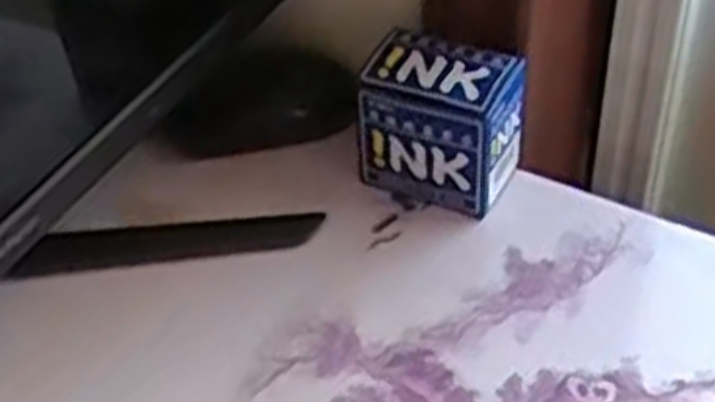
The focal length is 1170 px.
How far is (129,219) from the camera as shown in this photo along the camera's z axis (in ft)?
2.022

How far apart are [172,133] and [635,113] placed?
0.273 m

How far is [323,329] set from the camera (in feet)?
1.821

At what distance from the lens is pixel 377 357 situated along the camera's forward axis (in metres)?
0.543

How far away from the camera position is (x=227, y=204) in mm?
616

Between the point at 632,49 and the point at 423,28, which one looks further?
the point at 632,49

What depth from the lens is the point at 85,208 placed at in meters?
0.620

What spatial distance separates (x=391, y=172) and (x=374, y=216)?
0.025 m

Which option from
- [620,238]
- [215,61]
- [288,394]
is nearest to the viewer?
[288,394]

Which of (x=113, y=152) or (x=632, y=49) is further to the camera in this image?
(x=632, y=49)

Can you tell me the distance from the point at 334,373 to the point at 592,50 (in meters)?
0.274

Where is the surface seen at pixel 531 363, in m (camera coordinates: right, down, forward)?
(0.081, 0.076, 0.540)

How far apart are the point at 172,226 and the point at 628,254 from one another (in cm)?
23.0

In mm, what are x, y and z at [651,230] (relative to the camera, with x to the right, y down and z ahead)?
(148, 15, 584)

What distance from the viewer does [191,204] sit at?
619 mm

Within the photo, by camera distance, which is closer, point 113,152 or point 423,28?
point 113,152

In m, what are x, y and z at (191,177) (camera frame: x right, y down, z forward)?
(-0.089, -0.012, 0.633)

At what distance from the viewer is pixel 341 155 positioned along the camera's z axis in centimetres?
62.5

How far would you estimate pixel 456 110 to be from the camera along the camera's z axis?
55.8cm

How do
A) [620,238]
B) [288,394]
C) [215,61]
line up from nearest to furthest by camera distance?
[288,394] < [620,238] < [215,61]

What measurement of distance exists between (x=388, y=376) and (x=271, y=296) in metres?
0.079

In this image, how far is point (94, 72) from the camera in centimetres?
69.7
